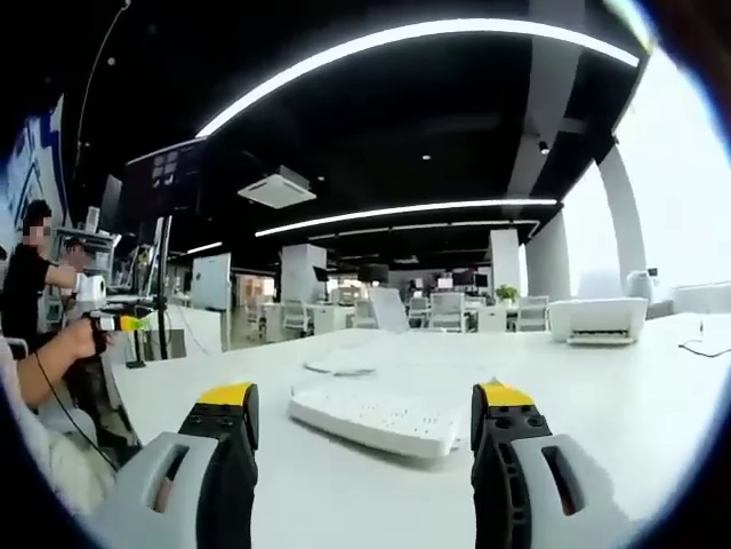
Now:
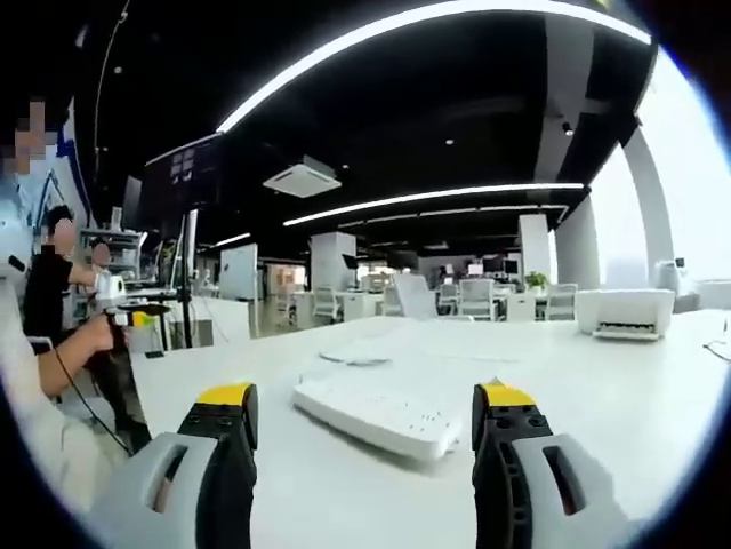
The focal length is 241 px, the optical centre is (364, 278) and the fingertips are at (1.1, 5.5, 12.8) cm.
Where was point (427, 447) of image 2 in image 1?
[435, 445]
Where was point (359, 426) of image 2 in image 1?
[359, 430]
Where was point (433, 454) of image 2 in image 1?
[441, 452]
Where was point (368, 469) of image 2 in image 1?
[366, 471]
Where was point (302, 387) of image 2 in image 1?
[296, 397]
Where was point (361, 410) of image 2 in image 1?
[360, 415]
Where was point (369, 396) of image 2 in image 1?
[365, 402]
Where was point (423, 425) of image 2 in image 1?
[426, 426]
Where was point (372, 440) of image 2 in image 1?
[373, 443]
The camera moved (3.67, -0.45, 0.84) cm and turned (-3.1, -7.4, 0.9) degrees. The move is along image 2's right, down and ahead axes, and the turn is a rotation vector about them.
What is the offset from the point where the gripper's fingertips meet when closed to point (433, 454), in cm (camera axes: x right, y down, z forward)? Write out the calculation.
Match in image 1: (441, 452)
Lens distortion: too large to triangulate
Depth by eye ≈ 16.9 cm
Right of the camera ≈ 6.3 cm
Down from the camera ≈ 16.0 cm
From the fingertips = (right, down, depth) - fingertips = (6.3, 16.0, 16.9) - (1.1, 5.5, 12.8) = (5.2, 10.5, 4.1) cm
Between the fingers? no
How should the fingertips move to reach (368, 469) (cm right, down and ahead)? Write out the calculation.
Match in image 1: (366, 471)
Lens distortion: too large to triangulate
Depth by eye ≈ 17.7 cm
Right of the camera ≈ 0.4 cm
Down from the camera ≈ 18.3 cm
From the fingertips = (right, down, depth) - fingertips = (0.4, 18.3, 17.7) - (1.1, 5.5, 12.8) = (-0.7, 12.8, 4.9) cm
Between the fingers? no
